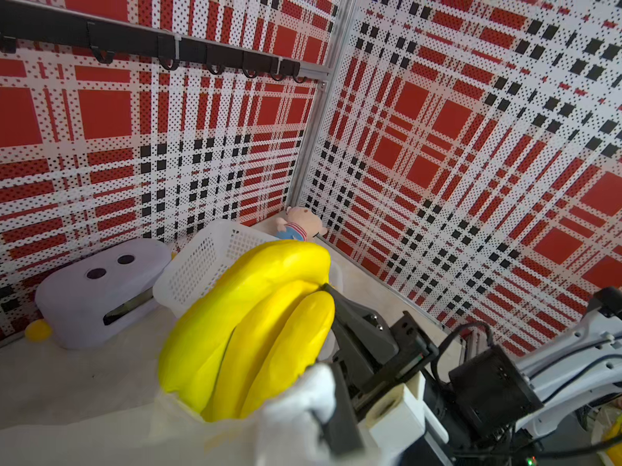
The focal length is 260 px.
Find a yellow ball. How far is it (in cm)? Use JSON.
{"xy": [37, 331], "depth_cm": 40.1}
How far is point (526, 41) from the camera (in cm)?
55.2
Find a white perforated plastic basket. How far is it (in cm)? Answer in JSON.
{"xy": [224, 240], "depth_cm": 67.5}
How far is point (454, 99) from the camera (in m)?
0.65
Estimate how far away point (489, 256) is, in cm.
72.6
